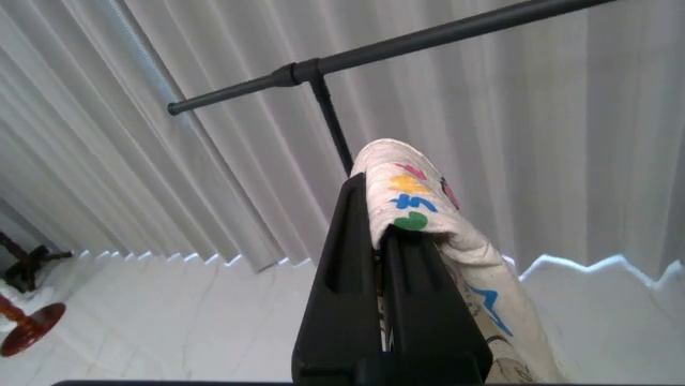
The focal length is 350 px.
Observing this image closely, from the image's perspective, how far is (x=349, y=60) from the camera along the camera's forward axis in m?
0.514

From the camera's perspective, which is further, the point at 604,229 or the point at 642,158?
the point at 604,229

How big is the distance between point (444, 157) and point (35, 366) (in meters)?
2.715

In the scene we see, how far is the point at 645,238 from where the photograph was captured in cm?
117.1

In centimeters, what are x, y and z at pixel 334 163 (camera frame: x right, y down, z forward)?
(-2.1, -14.5, 148.3)

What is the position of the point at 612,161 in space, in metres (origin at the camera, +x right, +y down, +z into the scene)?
(0.863, -0.116, 1.085)

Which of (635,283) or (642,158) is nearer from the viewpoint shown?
(642,158)

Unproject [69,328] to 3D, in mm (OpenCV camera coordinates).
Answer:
(-1804, 871, 2308)

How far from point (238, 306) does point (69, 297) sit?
5.459 feet

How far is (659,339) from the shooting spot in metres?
1.088

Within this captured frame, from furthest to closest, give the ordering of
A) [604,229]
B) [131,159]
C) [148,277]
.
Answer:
[148,277], [131,159], [604,229]

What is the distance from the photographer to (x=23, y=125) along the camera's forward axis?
2067 mm

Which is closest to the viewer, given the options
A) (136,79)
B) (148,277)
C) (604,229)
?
(604,229)

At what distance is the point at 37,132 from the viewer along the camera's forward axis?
6.764ft

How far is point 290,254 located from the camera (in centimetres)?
191.7

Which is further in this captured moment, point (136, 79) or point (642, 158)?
point (136, 79)

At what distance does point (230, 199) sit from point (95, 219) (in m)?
1.407

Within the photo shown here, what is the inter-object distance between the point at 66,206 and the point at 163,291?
110.4cm

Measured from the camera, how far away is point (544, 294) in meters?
1.332

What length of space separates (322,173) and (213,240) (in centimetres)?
96.3

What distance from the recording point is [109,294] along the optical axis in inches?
95.43

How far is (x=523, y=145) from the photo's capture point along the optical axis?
3.793ft

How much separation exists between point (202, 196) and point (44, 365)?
1.520 m
